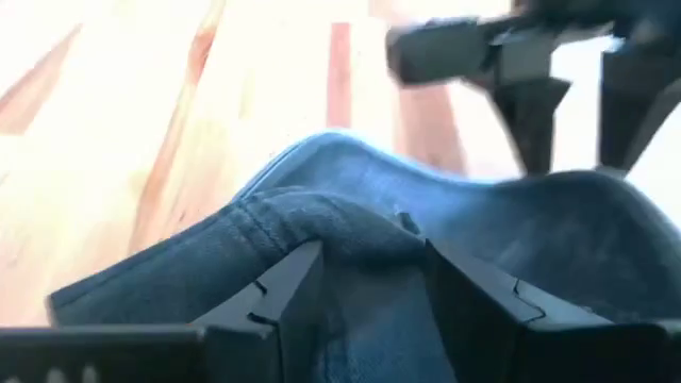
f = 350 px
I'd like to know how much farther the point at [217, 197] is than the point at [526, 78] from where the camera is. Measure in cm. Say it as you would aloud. Four centimetres
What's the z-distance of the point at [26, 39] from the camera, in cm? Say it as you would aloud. Twenty-five centimetres
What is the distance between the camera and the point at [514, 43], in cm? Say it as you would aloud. Thirteen centimetres
